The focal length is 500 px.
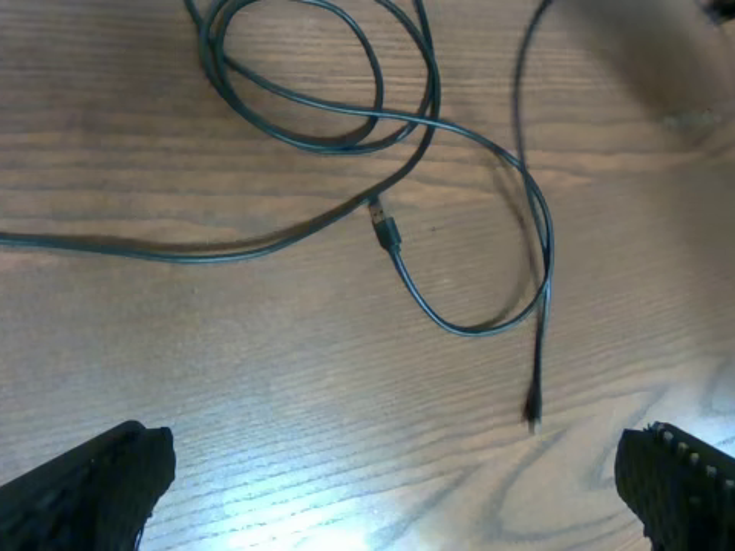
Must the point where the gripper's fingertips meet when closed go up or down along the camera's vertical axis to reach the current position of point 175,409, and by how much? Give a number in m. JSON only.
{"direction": "down", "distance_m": 0.039}

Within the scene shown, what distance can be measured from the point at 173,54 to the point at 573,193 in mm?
299

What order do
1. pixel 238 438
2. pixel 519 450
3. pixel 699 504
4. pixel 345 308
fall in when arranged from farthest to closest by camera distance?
pixel 519 450
pixel 345 308
pixel 238 438
pixel 699 504

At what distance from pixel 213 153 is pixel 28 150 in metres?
0.091

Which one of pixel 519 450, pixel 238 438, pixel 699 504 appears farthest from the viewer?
pixel 519 450

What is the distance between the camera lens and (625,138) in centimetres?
41.4

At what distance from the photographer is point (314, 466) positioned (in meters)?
0.298

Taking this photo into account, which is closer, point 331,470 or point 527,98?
point 331,470

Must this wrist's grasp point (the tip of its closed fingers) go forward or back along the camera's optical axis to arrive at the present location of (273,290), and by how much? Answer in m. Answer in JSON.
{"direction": "forward", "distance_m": 0.206}

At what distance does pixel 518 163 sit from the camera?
36.9 cm

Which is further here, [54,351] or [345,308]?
[345,308]

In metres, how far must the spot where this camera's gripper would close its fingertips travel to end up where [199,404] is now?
0.213

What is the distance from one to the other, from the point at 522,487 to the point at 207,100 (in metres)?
0.329

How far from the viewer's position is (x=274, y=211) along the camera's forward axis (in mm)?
306

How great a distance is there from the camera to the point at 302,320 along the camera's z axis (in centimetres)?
30.5

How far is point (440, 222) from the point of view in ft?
1.129

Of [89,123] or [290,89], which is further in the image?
[290,89]

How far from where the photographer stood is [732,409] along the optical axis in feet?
1.402

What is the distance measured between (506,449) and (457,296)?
0.113 metres

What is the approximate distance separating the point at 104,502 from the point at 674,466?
87mm

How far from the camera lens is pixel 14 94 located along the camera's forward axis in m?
0.267

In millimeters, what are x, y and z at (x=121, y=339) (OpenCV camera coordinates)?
(-130, 34, 271)

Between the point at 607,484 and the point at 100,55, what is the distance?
1.459 feet

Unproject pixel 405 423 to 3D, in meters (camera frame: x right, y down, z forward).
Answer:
(0.025, 0.095, 0.320)

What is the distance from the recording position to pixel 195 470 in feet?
0.906

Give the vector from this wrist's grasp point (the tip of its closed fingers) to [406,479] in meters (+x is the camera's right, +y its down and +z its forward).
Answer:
(0.020, 0.097, 0.221)

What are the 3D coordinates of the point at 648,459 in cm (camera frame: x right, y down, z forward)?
(4.8, 3.1, 8.1)
